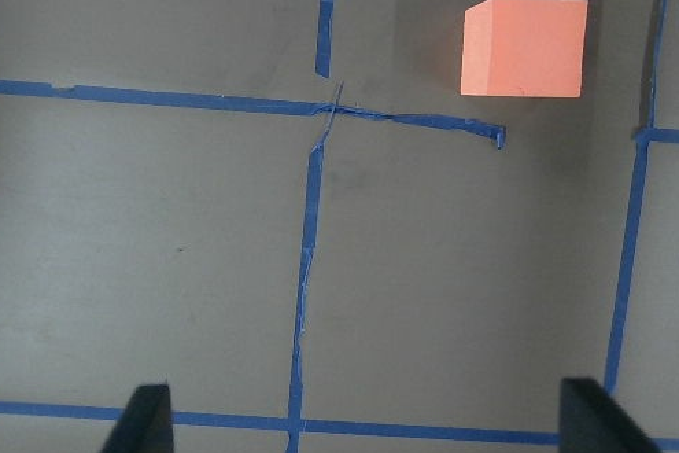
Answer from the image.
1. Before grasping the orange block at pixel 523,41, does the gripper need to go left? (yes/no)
No.
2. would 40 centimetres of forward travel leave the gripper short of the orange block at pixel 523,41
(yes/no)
No.
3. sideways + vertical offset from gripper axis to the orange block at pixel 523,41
Right 11.5 centimetres and up 11.0 centimetres.
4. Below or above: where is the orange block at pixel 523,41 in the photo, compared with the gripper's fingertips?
Above.
